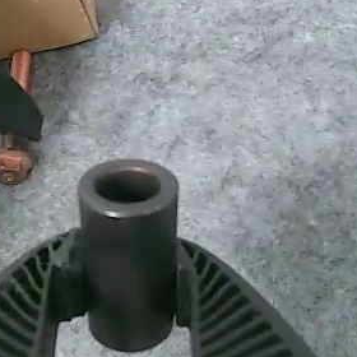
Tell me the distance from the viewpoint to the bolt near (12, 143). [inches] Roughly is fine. 10 in
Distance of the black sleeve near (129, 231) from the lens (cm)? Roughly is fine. 11 cm
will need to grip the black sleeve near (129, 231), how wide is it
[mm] 20 mm
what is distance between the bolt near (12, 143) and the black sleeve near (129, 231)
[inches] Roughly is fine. 6 in
